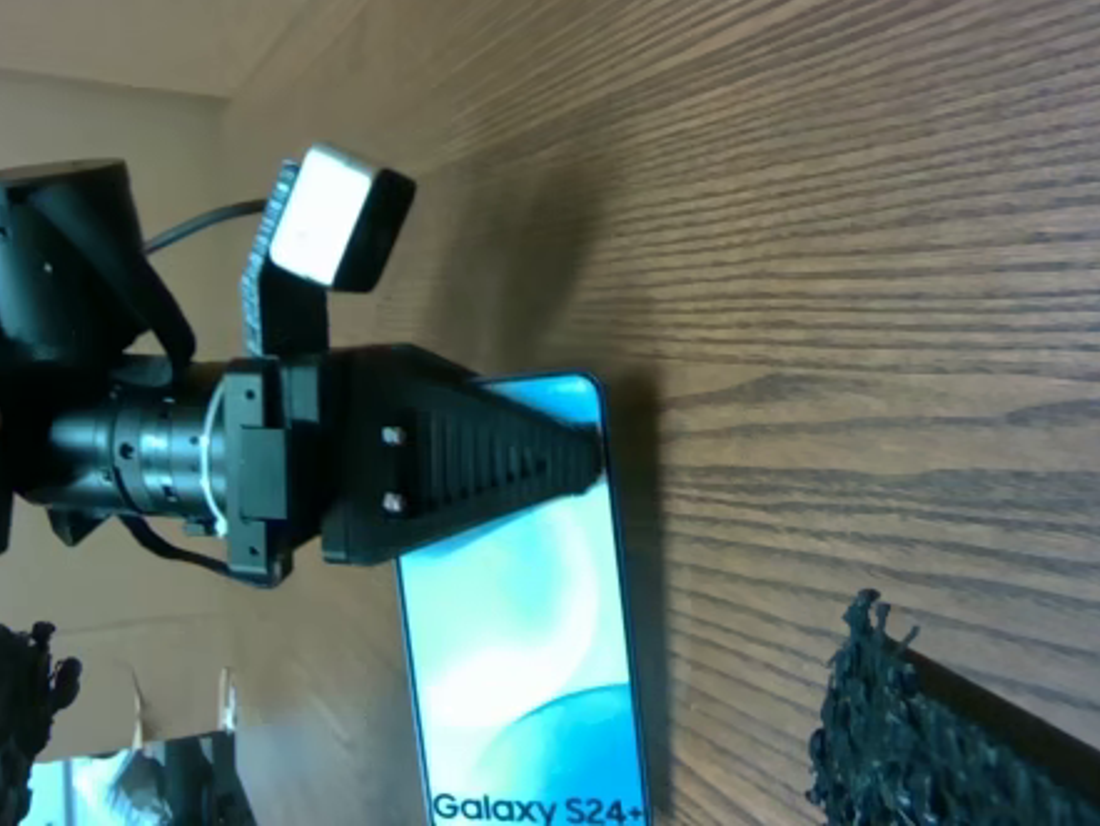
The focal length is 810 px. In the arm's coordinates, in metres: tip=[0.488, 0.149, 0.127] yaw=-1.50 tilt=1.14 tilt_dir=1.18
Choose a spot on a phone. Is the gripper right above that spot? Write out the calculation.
Phone: at (515, 625)
Spot straight below the gripper: (1066, 550)
Error right in the image ≈ -0.139 m
Error up in the image ≈ -0.049 m
Image right, in the arm's axes = (cos(yaw), sin(yaw)) = (cos(-1.50), sin(-1.50)) = (0.071, -0.997)
Image up, in the arm's axes = (-sin(yaw), cos(yaw)) = (0.997, 0.071)
Move = error right × image right + error up × image up = -0.139 × (0.071, -0.997) + (-0.049) × (0.997, 0.071) = (-0.059, 0.135) m
New position = tip + move = (0.488, 0.149) + (-0.059, 0.135) = (0.429, 0.284) m
Length of the move = √((-0.059)² + 0.135²) = 0.147 m
Lined up (within 0.02 m)? 0.147 ≥ 0.02, so no
